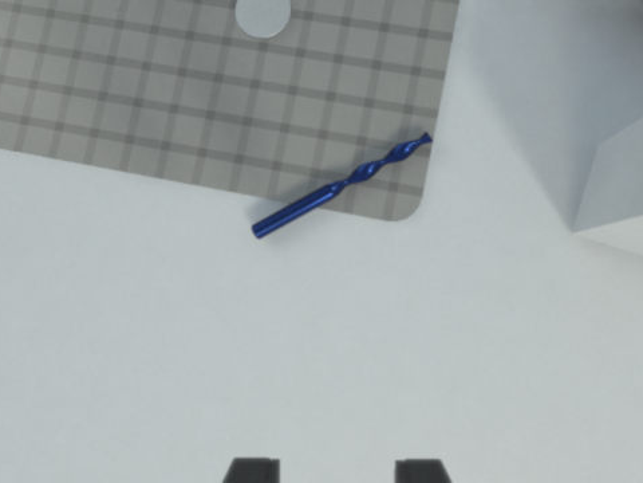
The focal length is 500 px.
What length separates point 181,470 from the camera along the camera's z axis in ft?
0.601

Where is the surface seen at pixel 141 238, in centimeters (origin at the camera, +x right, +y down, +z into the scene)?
(-6.7, -0.1, 19.2)

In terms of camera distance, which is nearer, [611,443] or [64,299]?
[611,443]

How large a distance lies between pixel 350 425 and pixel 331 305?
0.043m

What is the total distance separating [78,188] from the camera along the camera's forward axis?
197 mm

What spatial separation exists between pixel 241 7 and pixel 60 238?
111 millimetres

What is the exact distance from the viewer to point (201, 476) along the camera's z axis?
0.182 meters

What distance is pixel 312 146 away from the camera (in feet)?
0.606

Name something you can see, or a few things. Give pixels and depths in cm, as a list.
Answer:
- coin (263, 18): 18.9 cm

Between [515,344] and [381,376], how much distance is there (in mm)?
48

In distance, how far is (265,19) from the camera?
0.619 feet

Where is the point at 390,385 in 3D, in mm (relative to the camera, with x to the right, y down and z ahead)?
(24, 51, 176)

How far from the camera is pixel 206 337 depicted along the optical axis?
0.609 feet

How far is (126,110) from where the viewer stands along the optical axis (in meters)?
0.195

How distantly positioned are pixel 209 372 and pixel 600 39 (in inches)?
7.26

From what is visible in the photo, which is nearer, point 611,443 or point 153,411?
point 611,443

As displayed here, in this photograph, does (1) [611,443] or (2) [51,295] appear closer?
(1) [611,443]

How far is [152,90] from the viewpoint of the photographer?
195mm
